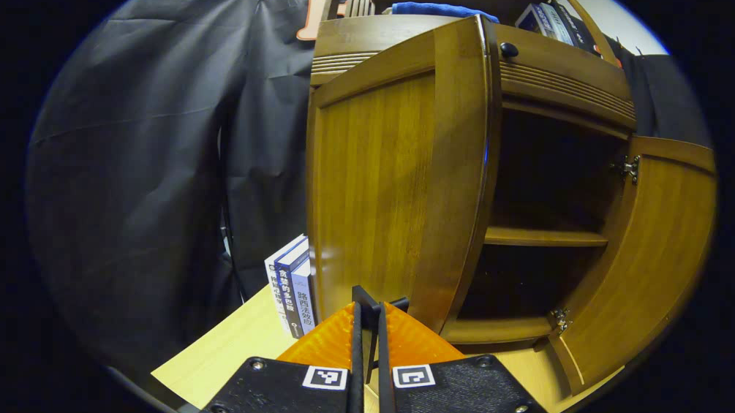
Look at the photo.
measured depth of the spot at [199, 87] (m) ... 0.429
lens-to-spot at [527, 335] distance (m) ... 0.347
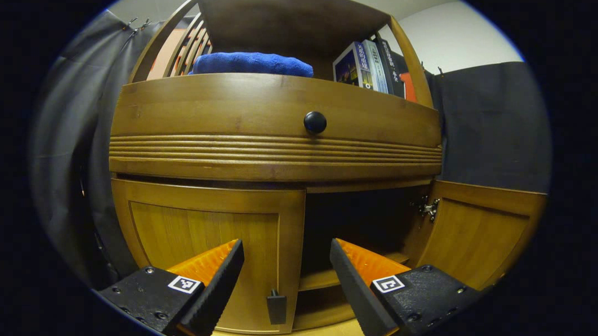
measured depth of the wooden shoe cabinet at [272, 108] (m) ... 0.181
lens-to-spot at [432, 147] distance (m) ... 0.245
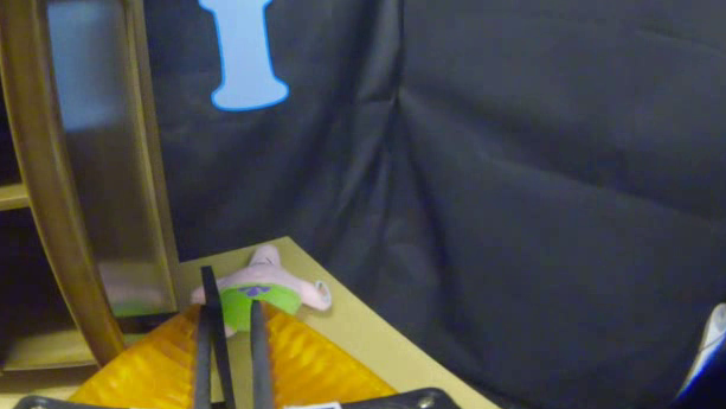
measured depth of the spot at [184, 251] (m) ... 0.806
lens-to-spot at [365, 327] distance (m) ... 0.643
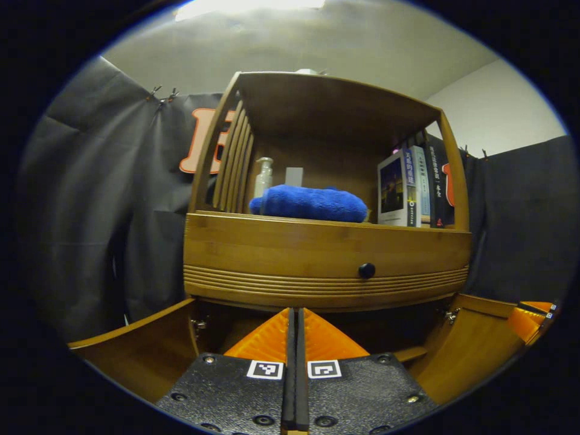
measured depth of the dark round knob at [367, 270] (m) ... 0.245
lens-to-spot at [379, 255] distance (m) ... 0.256
